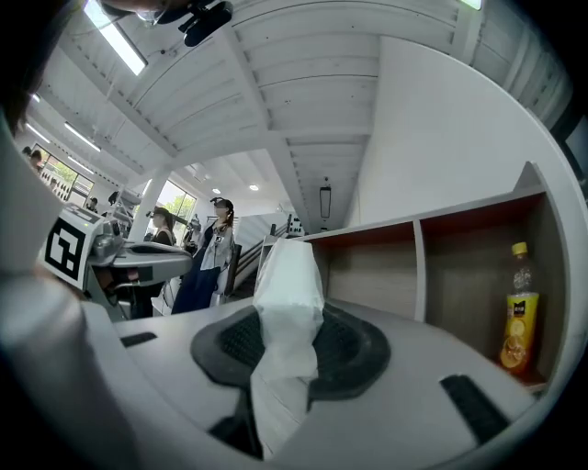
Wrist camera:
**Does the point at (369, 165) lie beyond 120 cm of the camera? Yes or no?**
Yes

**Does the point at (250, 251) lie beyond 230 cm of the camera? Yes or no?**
Yes

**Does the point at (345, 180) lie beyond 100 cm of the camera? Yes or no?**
Yes

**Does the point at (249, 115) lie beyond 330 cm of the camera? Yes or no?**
No

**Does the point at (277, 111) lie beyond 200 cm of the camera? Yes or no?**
No

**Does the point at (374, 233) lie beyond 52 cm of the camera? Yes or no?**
No

